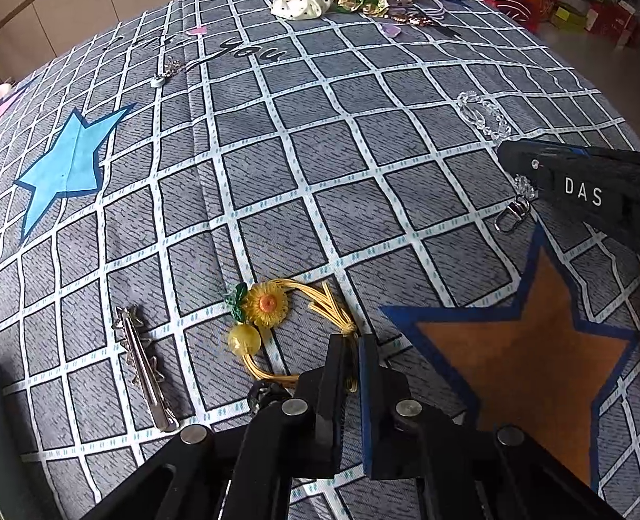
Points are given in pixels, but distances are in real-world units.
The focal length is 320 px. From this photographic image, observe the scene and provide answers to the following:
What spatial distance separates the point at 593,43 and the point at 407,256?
3.00m

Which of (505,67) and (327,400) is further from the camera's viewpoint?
(505,67)

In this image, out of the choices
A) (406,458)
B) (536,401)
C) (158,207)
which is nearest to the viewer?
(406,458)

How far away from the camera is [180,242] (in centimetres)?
15.1

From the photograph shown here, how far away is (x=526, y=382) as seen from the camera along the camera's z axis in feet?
0.39

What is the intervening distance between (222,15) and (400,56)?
0.663 feet

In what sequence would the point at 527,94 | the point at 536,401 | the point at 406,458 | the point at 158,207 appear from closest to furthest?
the point at 406,458
the point at 536,401
the point at 158,207
the point at 527,94

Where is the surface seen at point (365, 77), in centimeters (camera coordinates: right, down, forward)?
(2.9, -12.7, 19.8)

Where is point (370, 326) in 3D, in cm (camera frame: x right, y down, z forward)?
(2.1, 2.8, 13.3)

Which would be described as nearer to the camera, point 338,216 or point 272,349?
point 272,349

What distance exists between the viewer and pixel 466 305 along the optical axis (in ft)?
0.44

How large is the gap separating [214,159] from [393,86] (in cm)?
12.9

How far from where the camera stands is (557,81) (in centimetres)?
22.1

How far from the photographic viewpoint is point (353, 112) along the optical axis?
185mm

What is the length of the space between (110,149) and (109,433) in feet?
0.58

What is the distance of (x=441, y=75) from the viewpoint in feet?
0.67

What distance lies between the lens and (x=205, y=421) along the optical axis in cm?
11.8

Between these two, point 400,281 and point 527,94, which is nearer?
point 400,281

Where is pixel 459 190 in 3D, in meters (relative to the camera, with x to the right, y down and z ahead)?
(0.074, -0.037, 0.161)

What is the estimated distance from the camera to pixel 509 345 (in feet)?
0.41

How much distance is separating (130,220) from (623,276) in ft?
0.97

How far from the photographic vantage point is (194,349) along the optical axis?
0.13m

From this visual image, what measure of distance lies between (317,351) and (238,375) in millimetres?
35
